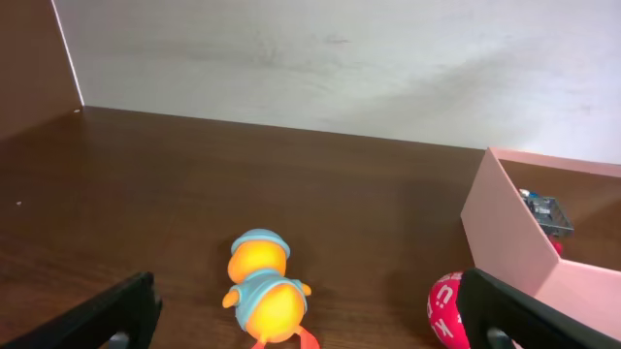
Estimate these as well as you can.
If I'm the end effector, what's the offset to the orange-and-blue toy duck at <266, 296> from my fingertips?
3.5 centimetres left, then 11.8 centimetres down, then 10.6 centimetres forward
